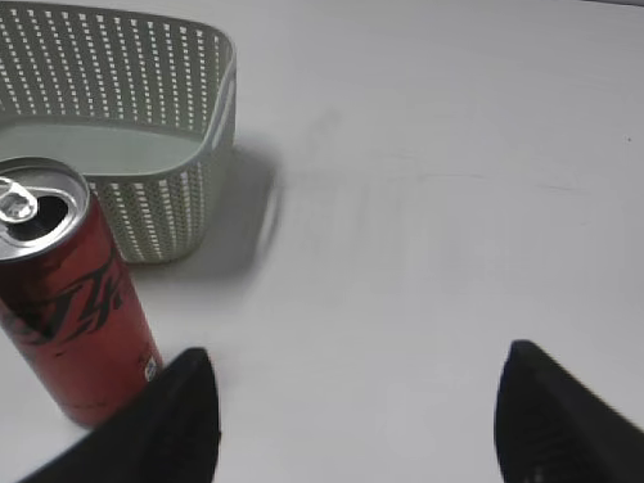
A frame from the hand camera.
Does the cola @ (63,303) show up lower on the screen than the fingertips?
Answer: no
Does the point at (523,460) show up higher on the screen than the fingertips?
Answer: no
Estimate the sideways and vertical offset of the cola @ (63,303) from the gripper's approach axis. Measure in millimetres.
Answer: left: 115 mm, down: 43 mm
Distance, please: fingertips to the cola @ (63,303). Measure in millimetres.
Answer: 174 mm
